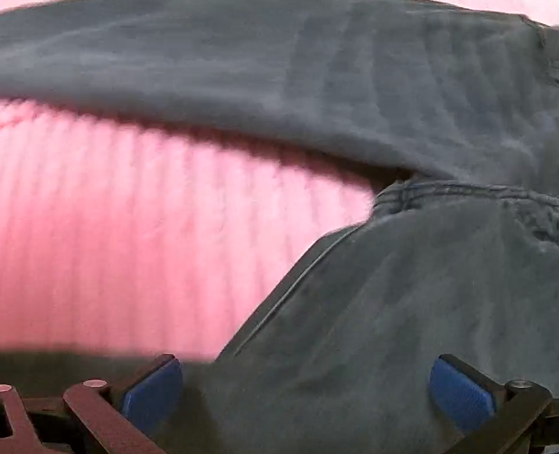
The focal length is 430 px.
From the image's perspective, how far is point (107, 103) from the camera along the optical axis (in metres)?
0.27

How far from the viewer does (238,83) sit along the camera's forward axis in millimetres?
278

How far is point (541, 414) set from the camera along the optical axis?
0.07 m

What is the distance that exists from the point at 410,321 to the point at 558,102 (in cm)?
24.5

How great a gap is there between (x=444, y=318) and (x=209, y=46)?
248 millimetres

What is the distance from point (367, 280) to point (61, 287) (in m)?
0.17

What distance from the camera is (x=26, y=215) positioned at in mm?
242

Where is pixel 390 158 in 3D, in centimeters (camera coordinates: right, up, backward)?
(6.6, 4.2, -25.0)

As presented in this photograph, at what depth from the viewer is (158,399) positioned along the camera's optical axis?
4.34 inches

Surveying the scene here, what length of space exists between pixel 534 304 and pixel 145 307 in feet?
0.69

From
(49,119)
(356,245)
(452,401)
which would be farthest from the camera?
(49,119)

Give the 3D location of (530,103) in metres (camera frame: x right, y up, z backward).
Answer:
(0.193, 0.099, -0.286)

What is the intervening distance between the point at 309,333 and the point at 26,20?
38.9 cm

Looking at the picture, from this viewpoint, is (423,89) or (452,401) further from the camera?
(423,89)

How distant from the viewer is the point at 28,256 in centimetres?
23.0

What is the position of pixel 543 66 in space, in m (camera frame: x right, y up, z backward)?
(0.228, 0.145, -0.307)

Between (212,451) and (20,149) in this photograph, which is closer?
(212,451)

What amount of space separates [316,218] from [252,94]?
9.5 centimetres

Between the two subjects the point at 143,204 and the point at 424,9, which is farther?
the point at 424,9

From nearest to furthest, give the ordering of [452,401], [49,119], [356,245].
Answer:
[452,401] → [356,245] → [49,119]

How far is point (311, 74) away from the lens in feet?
0.94

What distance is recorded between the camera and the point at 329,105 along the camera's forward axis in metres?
0.27

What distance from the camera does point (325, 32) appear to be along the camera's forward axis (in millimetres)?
311
